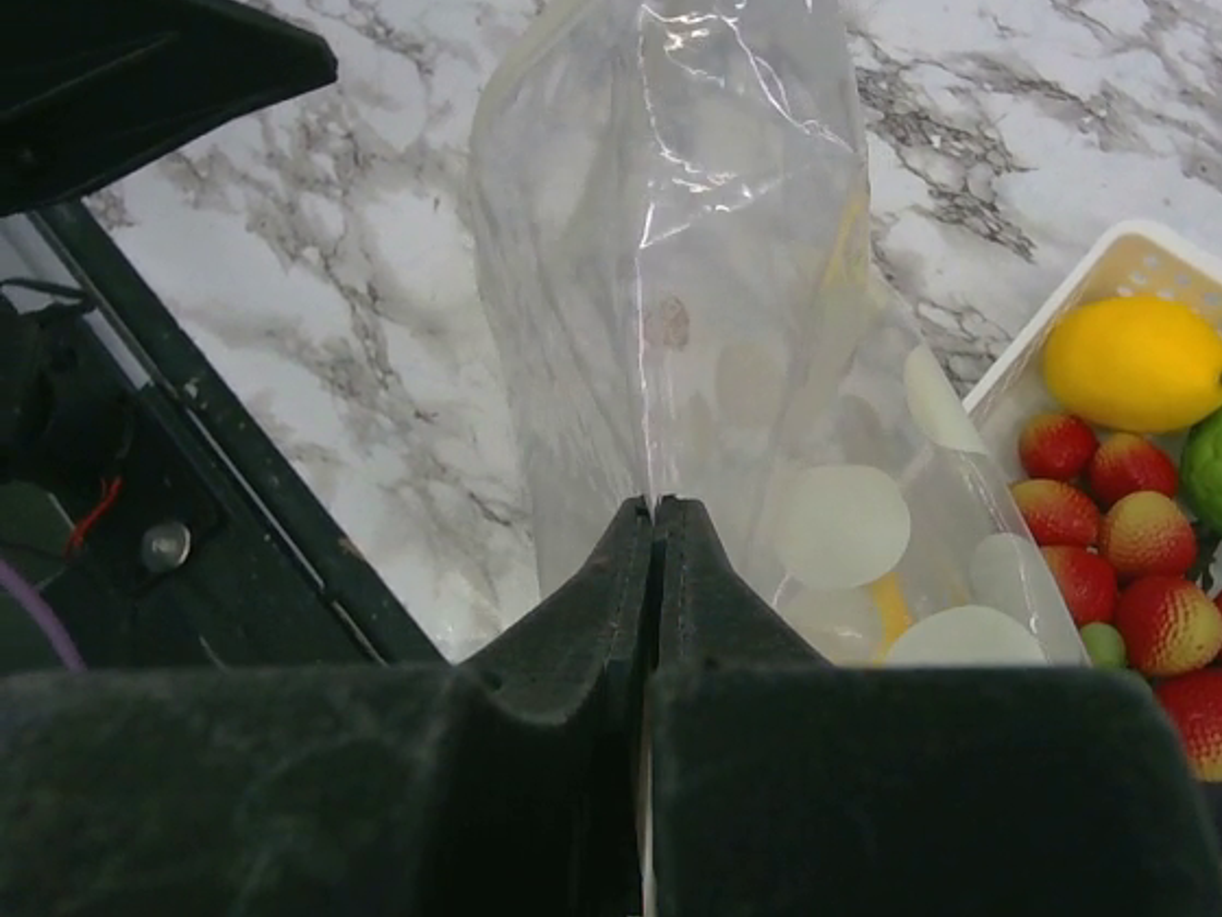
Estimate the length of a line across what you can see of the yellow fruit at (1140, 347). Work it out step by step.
Physical span ≈ 6.1 cm
Opposite edges: (1134, 431), (1144, 296)
Span in pixels = √((1144 − 1134)² + (431 − 296)²) = 135 px
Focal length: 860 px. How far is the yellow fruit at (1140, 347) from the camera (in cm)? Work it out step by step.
Depth = focal length × physical span / span in pixels = 860 × 6.1 / 135 = 38.9 cm
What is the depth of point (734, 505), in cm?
15.2
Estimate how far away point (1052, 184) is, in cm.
48.0
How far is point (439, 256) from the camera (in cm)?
51.8
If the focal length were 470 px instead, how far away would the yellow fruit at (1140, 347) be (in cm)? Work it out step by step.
Depth = focal length × physical span / span in pixels = 470 × 6.1 / 135 = 21.2 cm
